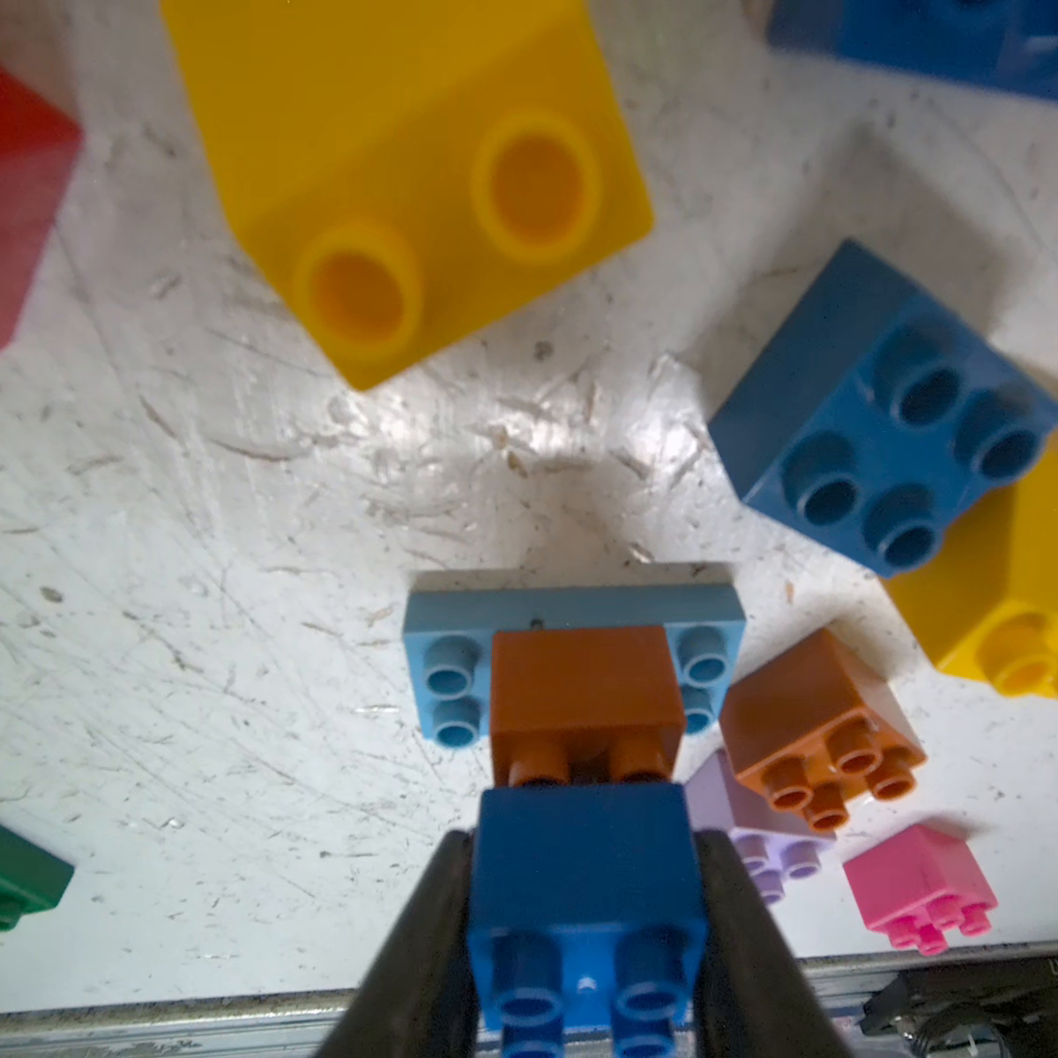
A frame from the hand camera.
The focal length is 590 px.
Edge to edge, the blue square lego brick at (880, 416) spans 1.4 in.
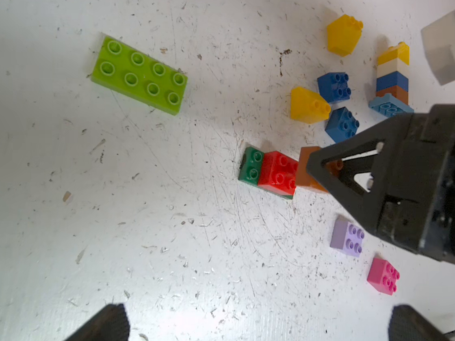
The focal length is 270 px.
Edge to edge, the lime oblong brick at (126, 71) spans 1.3 in.
